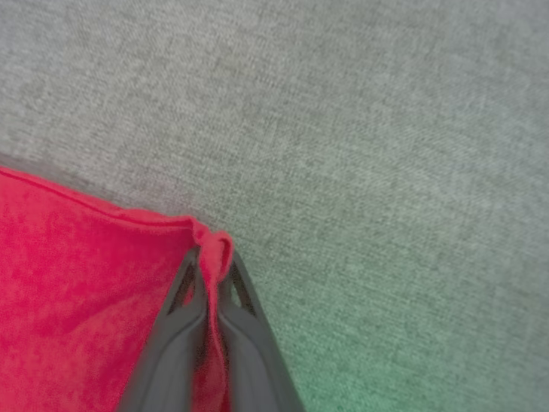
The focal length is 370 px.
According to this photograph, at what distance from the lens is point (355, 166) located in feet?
0.371

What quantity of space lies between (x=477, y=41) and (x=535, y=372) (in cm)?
10.0

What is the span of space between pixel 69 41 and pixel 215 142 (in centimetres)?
5.4

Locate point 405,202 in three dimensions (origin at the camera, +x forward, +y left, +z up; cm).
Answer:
(11.5, -3.7, 0.1)

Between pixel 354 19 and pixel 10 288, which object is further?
pixel 354 19

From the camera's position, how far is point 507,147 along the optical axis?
12.4 centimetres

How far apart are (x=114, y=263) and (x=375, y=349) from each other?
75mm

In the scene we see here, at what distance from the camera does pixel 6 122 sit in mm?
94

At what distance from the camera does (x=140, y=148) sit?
0.331ft

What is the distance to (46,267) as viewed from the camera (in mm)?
89

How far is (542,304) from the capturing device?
0.396 ft

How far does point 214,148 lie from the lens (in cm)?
10.5

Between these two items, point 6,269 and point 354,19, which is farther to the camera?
point 354,19

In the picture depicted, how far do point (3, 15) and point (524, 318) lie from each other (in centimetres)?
17.8

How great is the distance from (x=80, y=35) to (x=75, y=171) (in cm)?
4.2

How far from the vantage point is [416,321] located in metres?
0.112

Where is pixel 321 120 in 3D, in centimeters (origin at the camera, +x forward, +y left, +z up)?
(11.3, -1.3, 2.5)

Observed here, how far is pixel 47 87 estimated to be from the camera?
0.097 m

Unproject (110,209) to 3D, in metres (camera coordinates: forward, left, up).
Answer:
(0.094, 0.044, -0.001)
